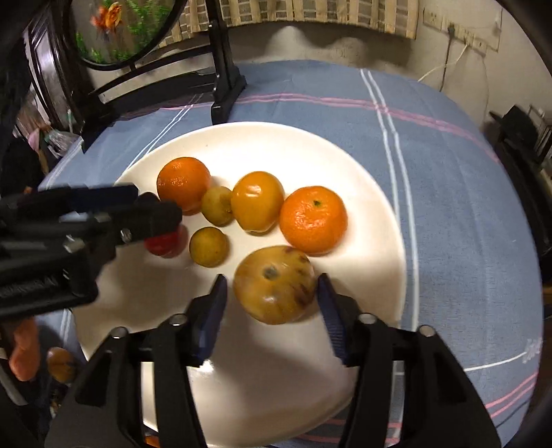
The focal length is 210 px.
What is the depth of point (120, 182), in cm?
17.0
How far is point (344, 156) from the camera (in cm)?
15.3
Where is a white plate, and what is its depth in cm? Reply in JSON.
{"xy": [345, 165], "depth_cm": 15.1}
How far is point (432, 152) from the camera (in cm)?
17.6
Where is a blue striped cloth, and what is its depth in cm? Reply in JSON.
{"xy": [449, 172], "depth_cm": 16.1}
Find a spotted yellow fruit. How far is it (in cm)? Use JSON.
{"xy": [274, 285], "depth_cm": 10.0}
